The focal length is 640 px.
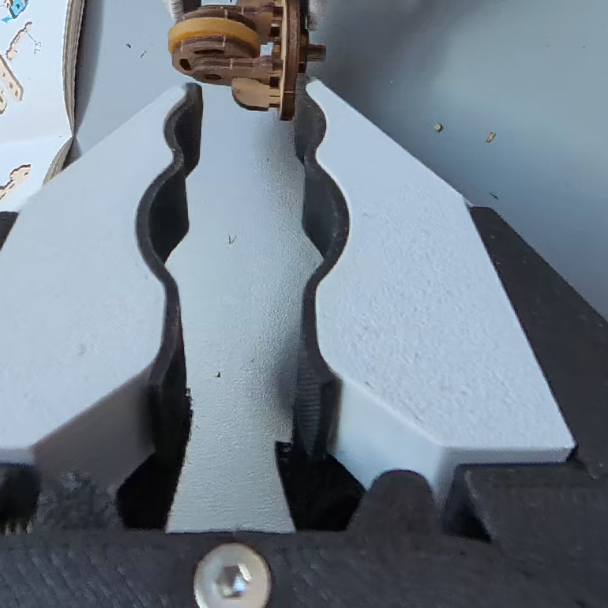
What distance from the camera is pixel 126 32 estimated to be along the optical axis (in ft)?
0.590

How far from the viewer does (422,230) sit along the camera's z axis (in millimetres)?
92

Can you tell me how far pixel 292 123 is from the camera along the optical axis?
0.512ft

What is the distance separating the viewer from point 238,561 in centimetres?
5.9

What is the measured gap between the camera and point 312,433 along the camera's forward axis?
14.8 cm

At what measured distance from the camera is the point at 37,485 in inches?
2.69

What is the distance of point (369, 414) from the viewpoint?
0.241ft

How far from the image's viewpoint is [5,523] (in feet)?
0.217
